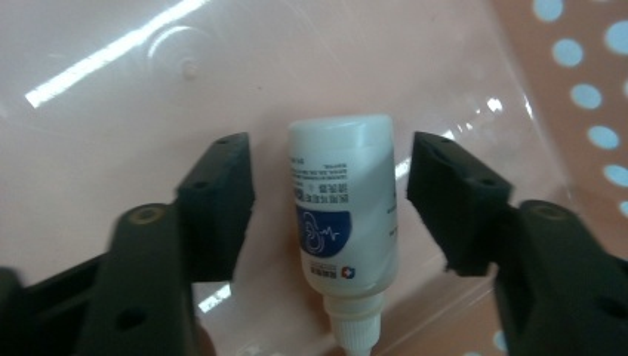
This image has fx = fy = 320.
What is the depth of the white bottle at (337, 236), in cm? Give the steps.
Actual span ≈ 2.7 cm
Edges: (300, 238), (396, 233)
Span in pixels = √((396 − 300)² + (238 − 233)²) = 96 px
Depth = focal length × actual span / span in pixels = 320 × 2.7 / 96 = 9.0 cm
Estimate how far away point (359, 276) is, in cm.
8.9
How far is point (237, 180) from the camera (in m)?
0.08
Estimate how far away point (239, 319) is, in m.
0.12
